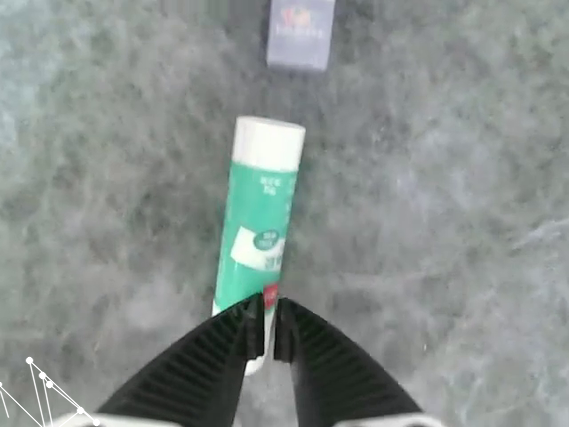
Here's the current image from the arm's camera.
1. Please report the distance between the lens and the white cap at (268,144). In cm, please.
10.6 cm
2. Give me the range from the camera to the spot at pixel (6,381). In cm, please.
14.7 cm
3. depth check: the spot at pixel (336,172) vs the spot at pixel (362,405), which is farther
The spot at pixel (336,172)
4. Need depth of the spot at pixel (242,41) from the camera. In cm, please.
11.9 cm
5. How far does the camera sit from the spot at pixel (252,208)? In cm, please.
11.3 cm
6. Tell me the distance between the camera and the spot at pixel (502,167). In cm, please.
12.7 cm
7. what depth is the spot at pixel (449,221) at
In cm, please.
13.1 cm
